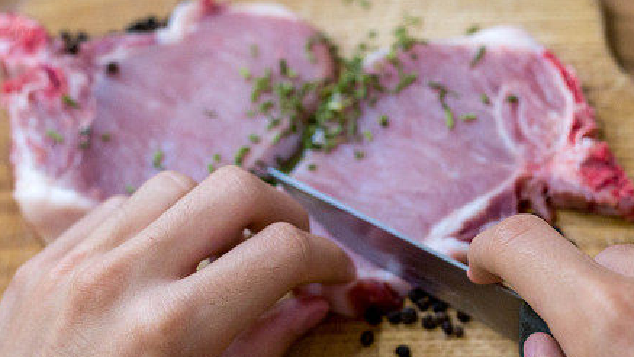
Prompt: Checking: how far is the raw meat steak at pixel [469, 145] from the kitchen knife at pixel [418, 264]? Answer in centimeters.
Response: Around 6 cm, point to point.

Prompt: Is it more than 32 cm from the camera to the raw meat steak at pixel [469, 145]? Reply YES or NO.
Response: YES

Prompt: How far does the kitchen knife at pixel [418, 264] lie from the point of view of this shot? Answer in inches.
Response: The depth is 17 in.

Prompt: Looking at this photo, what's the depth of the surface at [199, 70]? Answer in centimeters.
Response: That's 48 cm.

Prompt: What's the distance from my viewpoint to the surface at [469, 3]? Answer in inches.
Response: Roughly 20 in.

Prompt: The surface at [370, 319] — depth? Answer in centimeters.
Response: It's roughly 43 cm from the lens.

